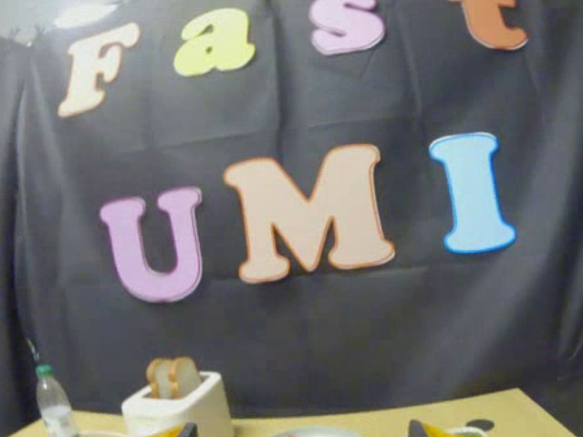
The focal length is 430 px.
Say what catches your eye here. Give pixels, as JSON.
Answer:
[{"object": "white toaster", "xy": [178, 415]}]

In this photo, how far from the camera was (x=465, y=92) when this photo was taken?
38.86 inches

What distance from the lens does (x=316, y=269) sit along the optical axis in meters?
0.981

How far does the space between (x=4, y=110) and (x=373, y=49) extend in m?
1.205

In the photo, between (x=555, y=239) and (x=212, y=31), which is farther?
(x=212, y=31)

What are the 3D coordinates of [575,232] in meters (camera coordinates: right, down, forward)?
(0.657, 0.020, 0.832)

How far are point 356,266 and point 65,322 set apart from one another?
32.35 inches

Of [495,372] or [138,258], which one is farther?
[138,258]

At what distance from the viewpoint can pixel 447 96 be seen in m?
0.994

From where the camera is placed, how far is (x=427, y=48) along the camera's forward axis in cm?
102.5

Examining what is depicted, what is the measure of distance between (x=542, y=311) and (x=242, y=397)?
2.478 feet

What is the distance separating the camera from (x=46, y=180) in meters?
1.134

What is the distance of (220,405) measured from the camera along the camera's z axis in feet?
2.358

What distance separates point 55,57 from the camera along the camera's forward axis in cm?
126.3

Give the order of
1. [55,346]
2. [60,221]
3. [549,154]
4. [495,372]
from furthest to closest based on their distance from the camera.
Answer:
[60,221]
[55,346]
[549,154]
[495,372]

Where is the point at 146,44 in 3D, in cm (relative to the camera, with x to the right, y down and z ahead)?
(-46.2, -64.1, 119.2)

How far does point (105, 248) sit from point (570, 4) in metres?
1.581

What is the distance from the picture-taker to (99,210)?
3.616 ft
